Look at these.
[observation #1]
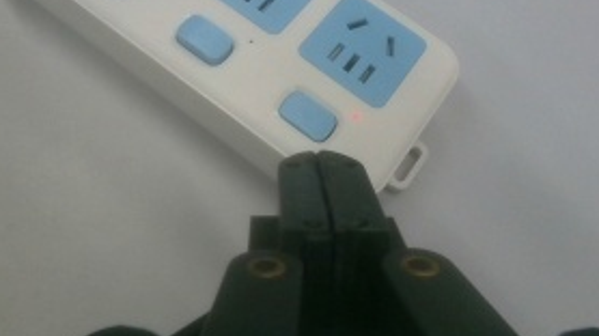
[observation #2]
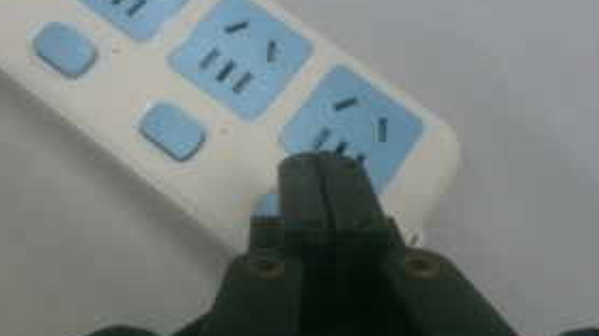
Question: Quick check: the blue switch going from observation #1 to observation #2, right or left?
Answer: left

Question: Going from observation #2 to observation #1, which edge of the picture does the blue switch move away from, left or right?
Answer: left

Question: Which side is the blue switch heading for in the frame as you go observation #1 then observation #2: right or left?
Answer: left

